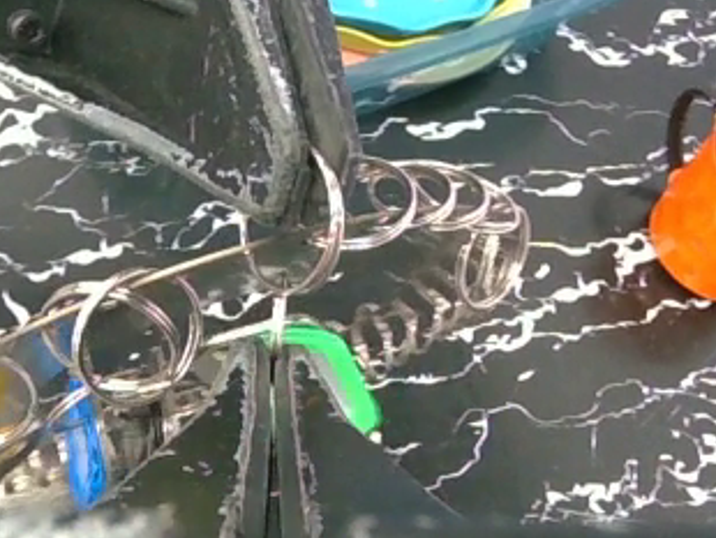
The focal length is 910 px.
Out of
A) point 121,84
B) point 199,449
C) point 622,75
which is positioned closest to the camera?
point 199,449

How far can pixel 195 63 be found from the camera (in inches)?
5.54

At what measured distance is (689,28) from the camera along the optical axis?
67.4 centimetres

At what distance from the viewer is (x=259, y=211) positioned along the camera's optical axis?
0.437ft

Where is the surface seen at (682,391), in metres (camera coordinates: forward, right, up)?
(0.529, 0.182, -0.069)

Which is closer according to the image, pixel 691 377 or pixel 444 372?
pixel 444 372

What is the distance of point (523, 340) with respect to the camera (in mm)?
522

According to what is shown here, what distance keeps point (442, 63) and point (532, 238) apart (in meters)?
0.12

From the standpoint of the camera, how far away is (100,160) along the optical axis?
51.8 centimetres

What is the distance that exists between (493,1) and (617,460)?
0.960 feet

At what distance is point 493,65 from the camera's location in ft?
2.01

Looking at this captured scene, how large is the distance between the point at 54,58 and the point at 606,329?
1.410 feet

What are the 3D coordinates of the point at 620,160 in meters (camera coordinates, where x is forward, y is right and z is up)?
(0.600, 0.169, 0.071)

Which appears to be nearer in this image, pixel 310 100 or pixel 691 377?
pixel 310 100

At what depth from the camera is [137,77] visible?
0.15 meters

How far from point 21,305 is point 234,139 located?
370 millimetres

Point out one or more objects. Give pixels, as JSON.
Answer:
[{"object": "keyring", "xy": [495, 257]}]

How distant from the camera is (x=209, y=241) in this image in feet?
1.67
